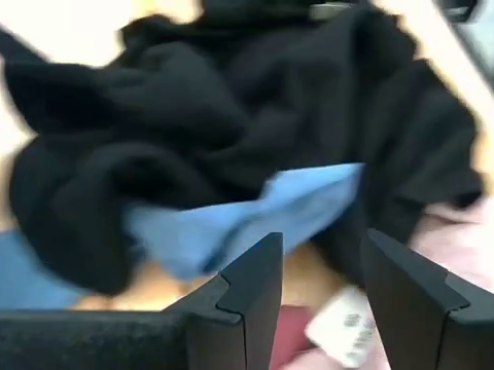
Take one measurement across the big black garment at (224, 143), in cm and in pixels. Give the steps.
Physical size ≈ 33.9 cm
Endpoints: (20, 152), (473, 133)
Apparent size = sqrt((473 - 20)^2 + (152 - 133)^2) = 453 px
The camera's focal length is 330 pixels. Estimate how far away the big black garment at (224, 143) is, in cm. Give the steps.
Depth = focal length * physical size / apparent size = 330 * 33.9 / 453 = 24.7 cm
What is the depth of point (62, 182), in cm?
19.8
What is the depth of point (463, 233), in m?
0.23
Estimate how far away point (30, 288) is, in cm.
23.7
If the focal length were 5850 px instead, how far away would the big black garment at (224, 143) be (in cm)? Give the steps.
Depth = focal length * physical size / apparent size = 5850 * 33.9 / 453 = 437.8 cm
